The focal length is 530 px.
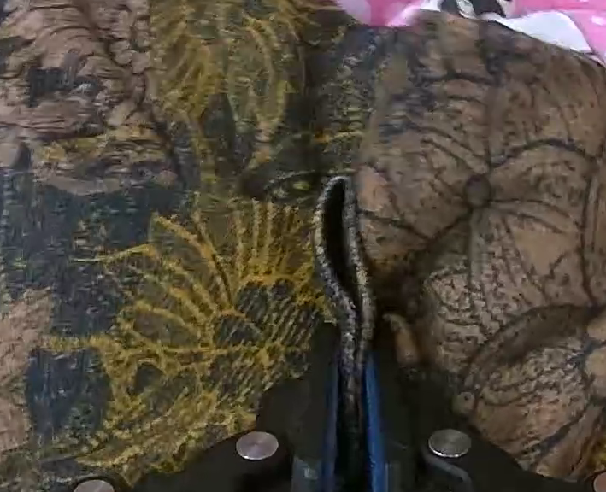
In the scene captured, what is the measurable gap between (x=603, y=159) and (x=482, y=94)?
0.031m

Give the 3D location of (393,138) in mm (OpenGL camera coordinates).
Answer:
(19, 22, -106)

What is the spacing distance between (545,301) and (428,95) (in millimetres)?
49

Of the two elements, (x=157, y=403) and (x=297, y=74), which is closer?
(x=157, y=403)

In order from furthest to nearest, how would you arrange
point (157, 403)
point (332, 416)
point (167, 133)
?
1. point (167, 133)
2. point (157, 403)
3. point (332, 416)

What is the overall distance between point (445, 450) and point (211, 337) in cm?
6.8

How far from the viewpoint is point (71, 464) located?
118 millimetres

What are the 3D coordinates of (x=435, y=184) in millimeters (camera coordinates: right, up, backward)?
(26, 12, -102)

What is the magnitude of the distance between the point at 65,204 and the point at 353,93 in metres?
0.089

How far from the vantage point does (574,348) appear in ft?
0.320

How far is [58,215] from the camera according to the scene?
137mm

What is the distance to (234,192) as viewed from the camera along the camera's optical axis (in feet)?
0.466

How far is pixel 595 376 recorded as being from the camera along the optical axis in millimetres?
96

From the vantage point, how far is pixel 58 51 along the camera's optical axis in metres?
0.149

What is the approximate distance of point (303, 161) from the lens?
146 millimetres

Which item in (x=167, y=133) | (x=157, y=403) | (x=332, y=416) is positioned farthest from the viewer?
(x=167, y=133)

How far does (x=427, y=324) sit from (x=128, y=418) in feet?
0.247

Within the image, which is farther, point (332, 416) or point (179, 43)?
point (179, 43)

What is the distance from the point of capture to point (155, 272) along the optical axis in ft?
0.437

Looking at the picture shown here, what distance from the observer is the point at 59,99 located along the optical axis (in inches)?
5.74

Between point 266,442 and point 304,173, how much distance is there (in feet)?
0.269

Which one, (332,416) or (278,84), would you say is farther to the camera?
(278,84)

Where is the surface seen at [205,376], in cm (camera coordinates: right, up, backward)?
(-2.4, -3.2, -12.5)
